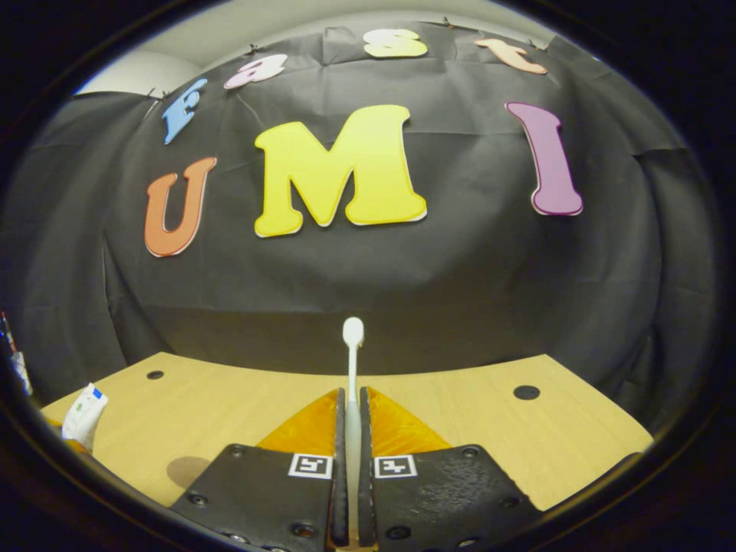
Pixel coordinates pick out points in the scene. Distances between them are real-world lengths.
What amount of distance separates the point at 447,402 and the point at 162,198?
3.014 ft

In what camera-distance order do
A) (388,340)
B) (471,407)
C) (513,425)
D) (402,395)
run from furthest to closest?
(388,340) → (402,395) → (471,407) → (513,425)

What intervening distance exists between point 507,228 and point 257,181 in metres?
0.531

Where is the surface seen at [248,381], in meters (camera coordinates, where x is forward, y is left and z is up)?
(0.465, 0.270, -0.272)

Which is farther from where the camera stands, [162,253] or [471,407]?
[162,253]

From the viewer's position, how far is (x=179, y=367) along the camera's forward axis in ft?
1.573

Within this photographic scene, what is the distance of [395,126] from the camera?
0.423 m

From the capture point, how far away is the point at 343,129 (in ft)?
1.441

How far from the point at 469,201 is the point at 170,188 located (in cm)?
77.3

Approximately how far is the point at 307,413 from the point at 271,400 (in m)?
0.384

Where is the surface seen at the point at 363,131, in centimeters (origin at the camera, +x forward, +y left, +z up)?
(43.4, 0.7, 34.5)

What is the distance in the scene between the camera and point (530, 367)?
1.434 ft

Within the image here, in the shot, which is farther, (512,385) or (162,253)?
(162,253)

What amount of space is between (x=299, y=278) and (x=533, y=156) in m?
0.563

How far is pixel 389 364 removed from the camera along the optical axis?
496 millimetres

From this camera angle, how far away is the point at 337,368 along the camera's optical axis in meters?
0.507

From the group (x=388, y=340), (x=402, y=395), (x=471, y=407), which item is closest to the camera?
(x=471, y=407)

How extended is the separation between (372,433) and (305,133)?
590mm

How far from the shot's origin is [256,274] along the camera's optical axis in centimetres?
48.0

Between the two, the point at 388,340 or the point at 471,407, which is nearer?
the point at 471,407

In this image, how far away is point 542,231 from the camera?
15.40 inches

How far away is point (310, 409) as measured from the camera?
109 millimetres

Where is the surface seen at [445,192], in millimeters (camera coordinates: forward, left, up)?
(420, -145, 176)
